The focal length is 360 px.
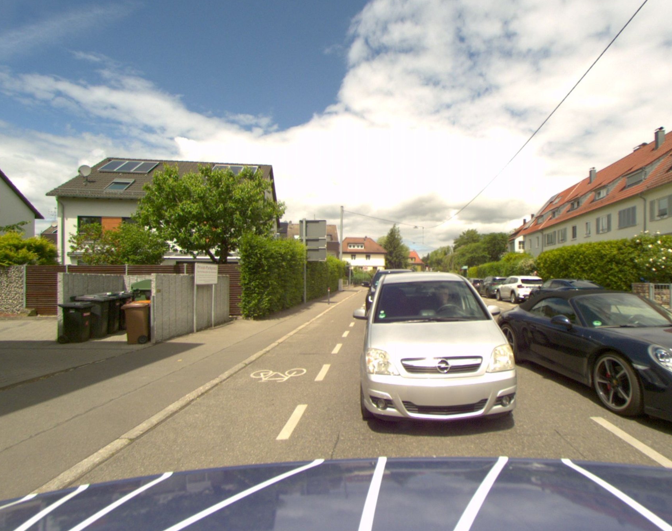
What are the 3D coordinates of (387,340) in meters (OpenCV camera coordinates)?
(0.59, 0.82, 3.82)

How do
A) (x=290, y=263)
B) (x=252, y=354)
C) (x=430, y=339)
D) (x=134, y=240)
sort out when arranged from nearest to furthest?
(x=430, y=339)
(x=252, y=354)
(x=290, y=263)
(x=134, y=240)

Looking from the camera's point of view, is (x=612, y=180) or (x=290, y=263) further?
(x=612, y=180)

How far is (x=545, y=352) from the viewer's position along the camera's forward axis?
4729 mm

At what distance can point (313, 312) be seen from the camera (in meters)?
16.8

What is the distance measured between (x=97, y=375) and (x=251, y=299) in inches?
247

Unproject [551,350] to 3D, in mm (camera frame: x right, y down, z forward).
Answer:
(2991, 1179, 4527)

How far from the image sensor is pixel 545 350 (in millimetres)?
4682

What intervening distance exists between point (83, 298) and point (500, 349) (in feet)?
35.0

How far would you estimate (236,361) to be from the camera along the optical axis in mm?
7473

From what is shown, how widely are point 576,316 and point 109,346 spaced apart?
9.83 meters

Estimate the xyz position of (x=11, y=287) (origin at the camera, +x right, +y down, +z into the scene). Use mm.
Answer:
(-11465, 852, 14569)

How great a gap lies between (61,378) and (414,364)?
241 inches

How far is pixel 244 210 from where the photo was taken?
13.3 metres

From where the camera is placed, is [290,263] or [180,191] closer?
[180,191]

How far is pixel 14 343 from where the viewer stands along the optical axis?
32.3 feet

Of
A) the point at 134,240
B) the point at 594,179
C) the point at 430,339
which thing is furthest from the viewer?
the point at 594,179

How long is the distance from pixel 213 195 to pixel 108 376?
846 centimetres

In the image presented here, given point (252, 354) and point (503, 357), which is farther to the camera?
point (252, 354)

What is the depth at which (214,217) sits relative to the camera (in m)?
13.3

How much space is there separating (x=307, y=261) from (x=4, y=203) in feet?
79.3

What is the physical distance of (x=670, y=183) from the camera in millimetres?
21083

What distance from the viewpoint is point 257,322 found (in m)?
13.1
